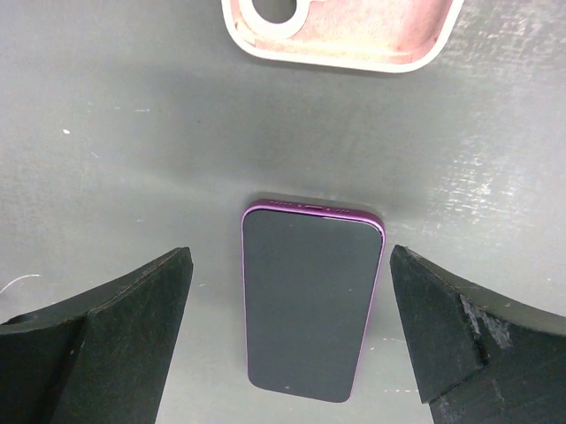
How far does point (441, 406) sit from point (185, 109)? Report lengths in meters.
0.149 meters
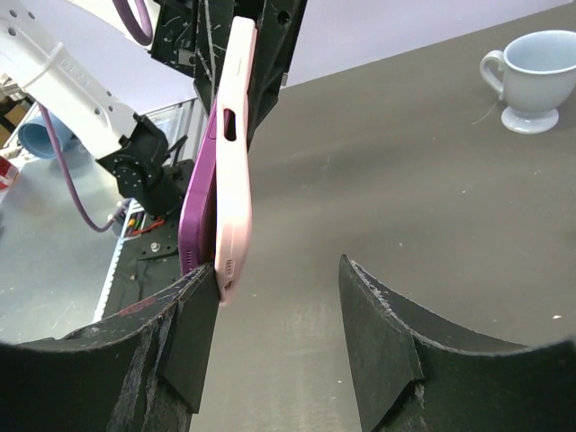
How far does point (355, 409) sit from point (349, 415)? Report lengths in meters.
0.007 meters
